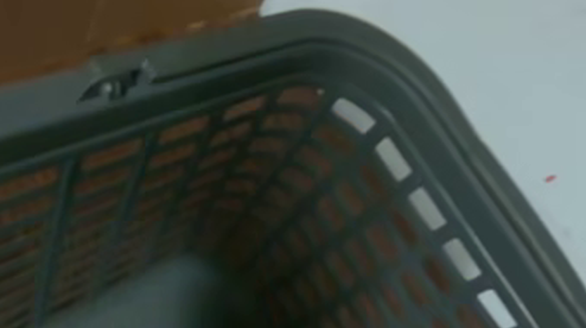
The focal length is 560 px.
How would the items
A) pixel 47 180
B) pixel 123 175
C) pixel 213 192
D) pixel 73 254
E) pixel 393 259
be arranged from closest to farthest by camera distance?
pixel 47 180 < pixel 123 175 < pixel 73 254 < pixel 393 259 < pixel 213 192

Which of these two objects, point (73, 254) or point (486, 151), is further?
point (73, 254)

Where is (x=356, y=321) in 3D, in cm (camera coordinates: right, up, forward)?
(4.5, -11.2, 38.8)

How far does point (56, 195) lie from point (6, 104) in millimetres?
59

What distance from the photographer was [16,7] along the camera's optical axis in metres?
0.448

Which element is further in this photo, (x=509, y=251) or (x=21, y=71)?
(x=21, y=71)

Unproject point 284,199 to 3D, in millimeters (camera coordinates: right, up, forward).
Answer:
(-5, -24, 383)

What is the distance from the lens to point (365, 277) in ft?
1.197

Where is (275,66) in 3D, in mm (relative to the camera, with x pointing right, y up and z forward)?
(-7, 46, 273)

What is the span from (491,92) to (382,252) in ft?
0.822

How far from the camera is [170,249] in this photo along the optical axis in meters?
0.415

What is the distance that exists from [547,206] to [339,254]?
0.859 ft

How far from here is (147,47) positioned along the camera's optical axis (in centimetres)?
22.9

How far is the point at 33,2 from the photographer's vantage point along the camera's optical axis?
1.491ft

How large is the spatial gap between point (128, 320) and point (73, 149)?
0.229 m

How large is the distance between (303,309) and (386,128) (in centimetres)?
18.2

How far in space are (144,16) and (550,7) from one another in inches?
14.11

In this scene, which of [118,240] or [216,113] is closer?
[216,113]

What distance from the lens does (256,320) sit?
0.459 metres

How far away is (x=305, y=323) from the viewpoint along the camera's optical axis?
43.0 cm

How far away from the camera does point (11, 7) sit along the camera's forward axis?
0.445 meters

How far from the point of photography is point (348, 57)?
0.291 meters

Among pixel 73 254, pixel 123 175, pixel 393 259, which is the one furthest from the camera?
pixel 393 259
